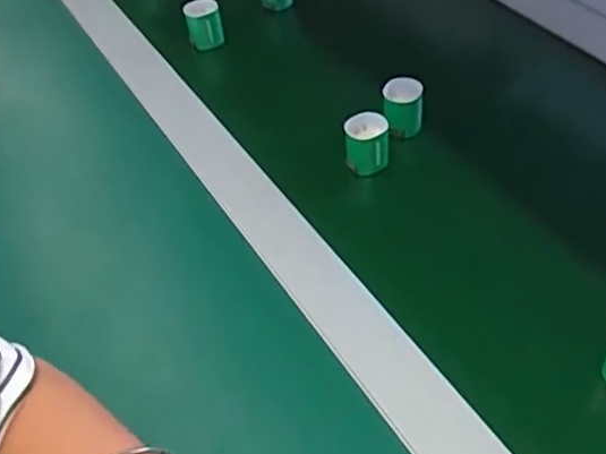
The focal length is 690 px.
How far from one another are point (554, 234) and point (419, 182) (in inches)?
4.24

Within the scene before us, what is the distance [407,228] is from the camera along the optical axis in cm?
53.2

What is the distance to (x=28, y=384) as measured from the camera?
311 millimetres

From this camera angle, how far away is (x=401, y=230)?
1.747ft

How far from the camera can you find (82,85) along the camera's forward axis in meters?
0.66

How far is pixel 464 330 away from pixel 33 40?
49.9 cm

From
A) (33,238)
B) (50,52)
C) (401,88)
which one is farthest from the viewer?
(33,238)

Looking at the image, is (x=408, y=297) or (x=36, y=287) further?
(x=36, y=287)

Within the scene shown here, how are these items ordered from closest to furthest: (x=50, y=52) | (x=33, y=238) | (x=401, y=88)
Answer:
(x=401, y=88)
(x=50, y=52)
(x=33, y=238)

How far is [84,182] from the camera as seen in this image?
762mm

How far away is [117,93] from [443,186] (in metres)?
0.32

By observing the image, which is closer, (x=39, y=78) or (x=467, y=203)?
(x=467, y=203)

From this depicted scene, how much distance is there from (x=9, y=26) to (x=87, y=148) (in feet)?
0.46

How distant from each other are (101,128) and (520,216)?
419 millimetres

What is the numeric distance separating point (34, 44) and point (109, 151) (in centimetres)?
12.4

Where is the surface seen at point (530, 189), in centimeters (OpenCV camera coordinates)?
(17.4, -2.8, 52.1)

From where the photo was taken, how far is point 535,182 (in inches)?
20.59

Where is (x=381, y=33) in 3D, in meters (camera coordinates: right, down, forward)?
(0.083, -0.205, 0.728)

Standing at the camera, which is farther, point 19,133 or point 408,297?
point 19,133

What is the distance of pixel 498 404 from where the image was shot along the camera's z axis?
1.575ft

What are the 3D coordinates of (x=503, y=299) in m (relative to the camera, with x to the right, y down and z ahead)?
(0.148, 0.053, 0.503)

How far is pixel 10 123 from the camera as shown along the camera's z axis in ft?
2.35

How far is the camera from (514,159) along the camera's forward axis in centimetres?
52.8
